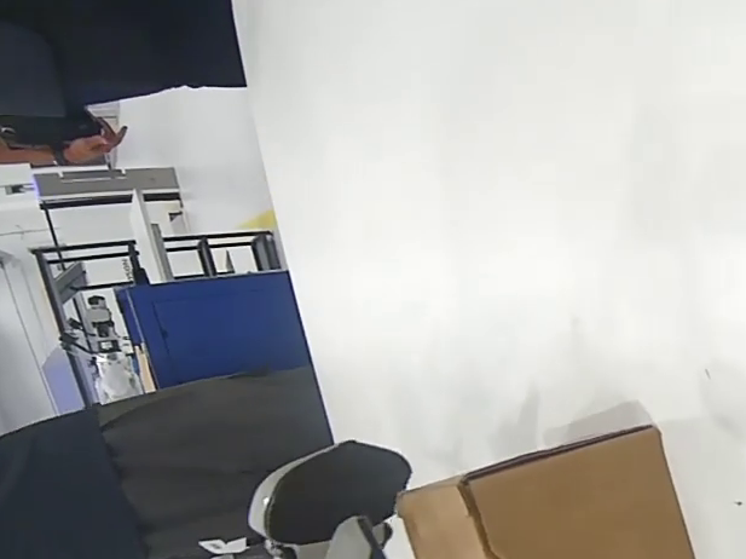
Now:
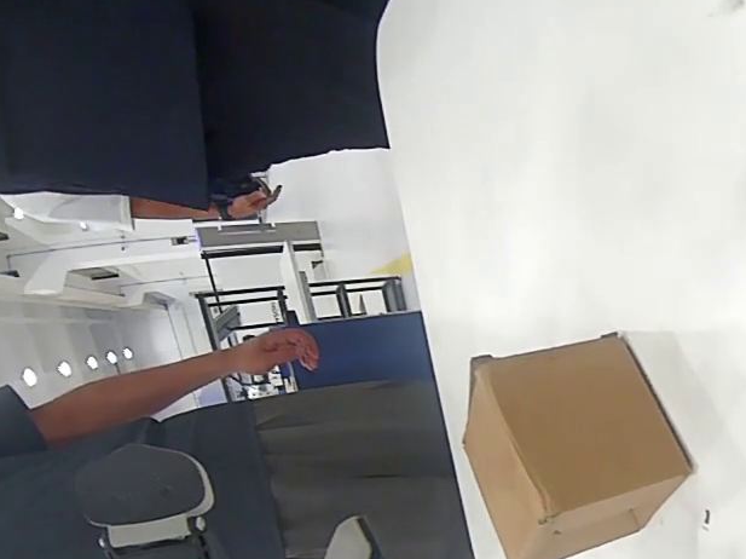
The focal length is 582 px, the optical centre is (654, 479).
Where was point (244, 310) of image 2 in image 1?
[91, 267]
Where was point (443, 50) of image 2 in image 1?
out of view
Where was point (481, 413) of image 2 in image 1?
moved
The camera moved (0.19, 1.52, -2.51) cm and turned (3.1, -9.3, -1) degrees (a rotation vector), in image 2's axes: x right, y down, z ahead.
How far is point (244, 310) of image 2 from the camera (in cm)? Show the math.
Match in image 1: (91, 267)
Lens distortion: too large to triangulate
Depth by eye ≈ 326.1 cm
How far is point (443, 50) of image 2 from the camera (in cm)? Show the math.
Match in image 1: out of view, so can't triangulate
Depth by eye ≈ 41.0 cm
